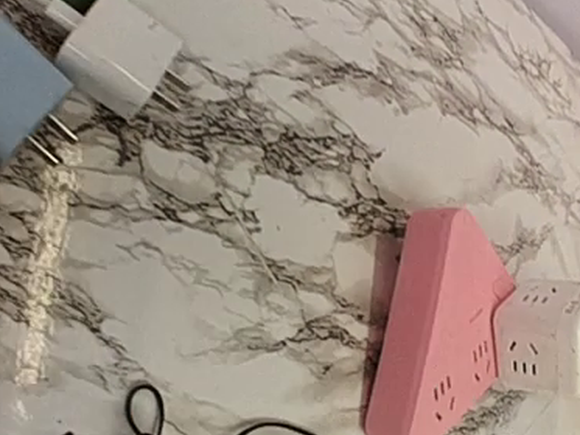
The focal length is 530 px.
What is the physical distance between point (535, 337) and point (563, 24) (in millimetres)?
487

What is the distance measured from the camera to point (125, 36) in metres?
0.20

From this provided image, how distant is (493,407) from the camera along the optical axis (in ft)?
1.12

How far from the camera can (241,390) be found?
0.23 metres

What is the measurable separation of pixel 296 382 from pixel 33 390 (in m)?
0.12

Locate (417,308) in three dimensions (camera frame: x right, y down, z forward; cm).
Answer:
(6.6, 4.7, 26.4)

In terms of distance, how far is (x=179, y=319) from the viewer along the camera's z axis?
0.725 ft

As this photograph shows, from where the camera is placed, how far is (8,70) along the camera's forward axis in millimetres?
169

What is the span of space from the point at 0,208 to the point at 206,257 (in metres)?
0.09

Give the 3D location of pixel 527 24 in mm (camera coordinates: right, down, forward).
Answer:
(265, -215, 518)

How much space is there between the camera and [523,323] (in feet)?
0.91

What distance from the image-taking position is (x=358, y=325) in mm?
281

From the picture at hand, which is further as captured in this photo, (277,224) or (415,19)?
(415,19)

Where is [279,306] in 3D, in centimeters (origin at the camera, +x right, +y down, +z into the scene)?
(-0.5, 4.3, 25.3)

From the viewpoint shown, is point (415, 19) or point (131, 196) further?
point (415, 19)

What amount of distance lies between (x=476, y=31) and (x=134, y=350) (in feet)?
1.30

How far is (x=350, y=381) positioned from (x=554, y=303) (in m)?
0.12

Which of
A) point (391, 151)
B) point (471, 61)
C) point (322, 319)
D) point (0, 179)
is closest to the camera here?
point (0, 179)

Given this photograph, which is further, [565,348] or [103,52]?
[565,348]

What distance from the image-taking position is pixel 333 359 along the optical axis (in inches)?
10.46

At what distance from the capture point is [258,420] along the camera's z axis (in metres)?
0.23

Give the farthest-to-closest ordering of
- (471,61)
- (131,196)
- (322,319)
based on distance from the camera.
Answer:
1. (471,61)
2. (322,319)
3. (131,196)

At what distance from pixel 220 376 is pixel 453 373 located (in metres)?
0.13
